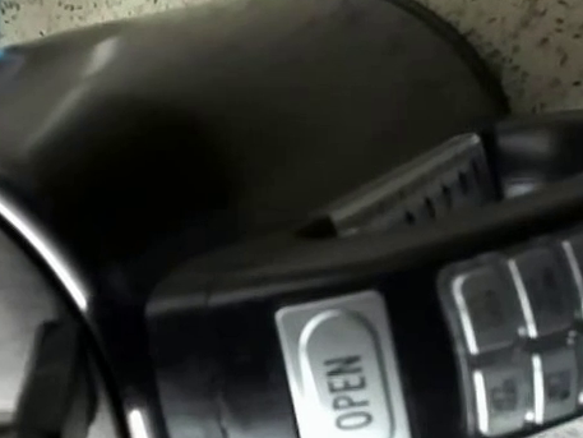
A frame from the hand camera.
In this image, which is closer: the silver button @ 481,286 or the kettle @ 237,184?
The silver button, I think.

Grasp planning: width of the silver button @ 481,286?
About 0.010 m across.

